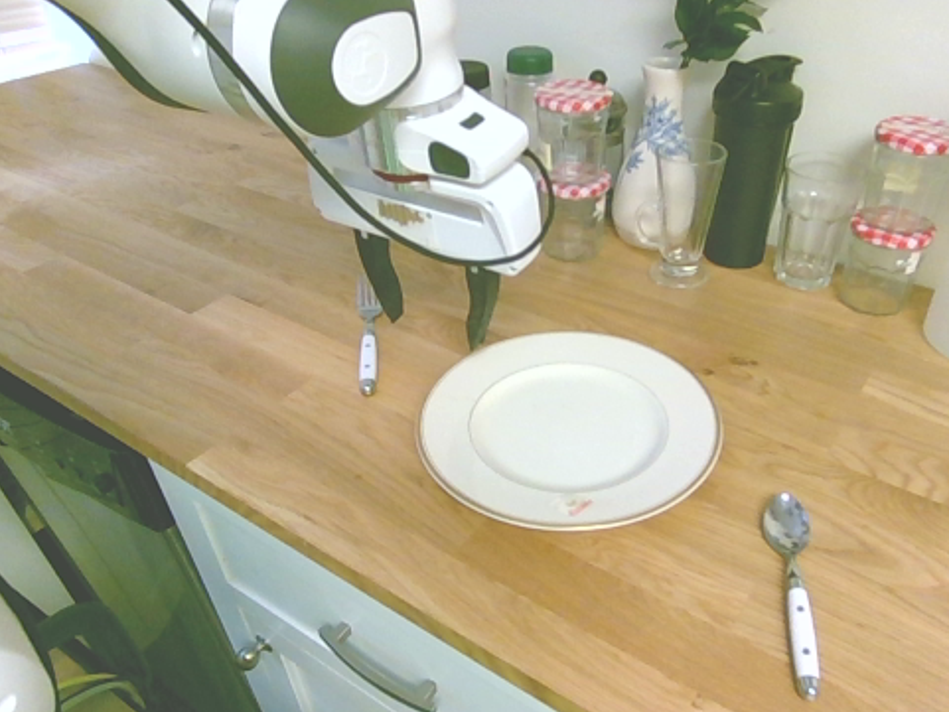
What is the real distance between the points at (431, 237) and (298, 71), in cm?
19.9
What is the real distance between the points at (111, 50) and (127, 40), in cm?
1.9
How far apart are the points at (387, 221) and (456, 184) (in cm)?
9.5
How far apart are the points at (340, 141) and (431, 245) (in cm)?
10.1
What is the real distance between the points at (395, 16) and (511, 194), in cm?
14.1
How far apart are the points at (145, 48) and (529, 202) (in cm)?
24.9
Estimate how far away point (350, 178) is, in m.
0.604
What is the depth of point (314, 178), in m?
0.620
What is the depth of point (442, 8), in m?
0.485
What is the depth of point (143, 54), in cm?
44.2
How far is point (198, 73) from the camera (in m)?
0.434
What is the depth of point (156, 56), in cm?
44.0
